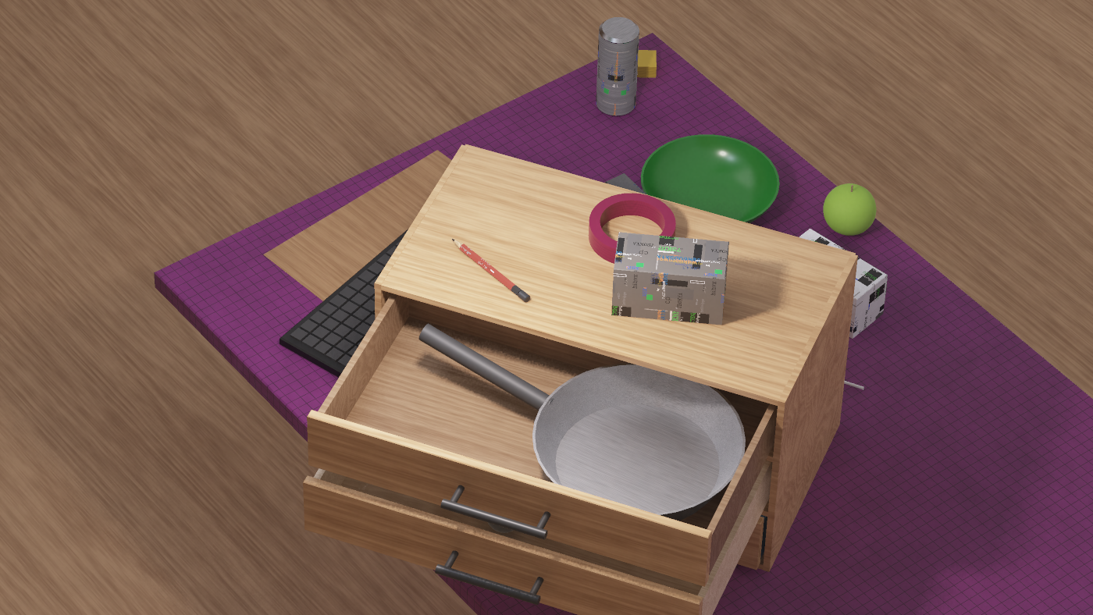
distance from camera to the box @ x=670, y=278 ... 4.2 m
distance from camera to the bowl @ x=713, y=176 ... 4.9 m
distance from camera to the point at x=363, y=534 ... 4.2 m
